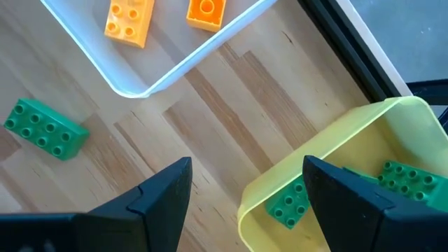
(1) A caption banner slides in from one edge of the photo. From which edge, top or bottom, must it come to cover the bright green block seen at column 422, row 185 before the yellow-orange block seen at column 129, row 11?
Solution: bottom
(2) If the bright green block seen at column 422, row 185 and the yellow-orange block seen at column 129, row 11 were accidentally swapped, on which side of the bright green block seen at column 422, row 185 would the yellow-orange block seen at column 129, row 11 then be, left or right?
Solution: right
(3) In the camera's view, shifting the gripper which way, right or left, would narrow the sideways gap to the yellow-orange block seen at column 129, row 11?
Solution: left
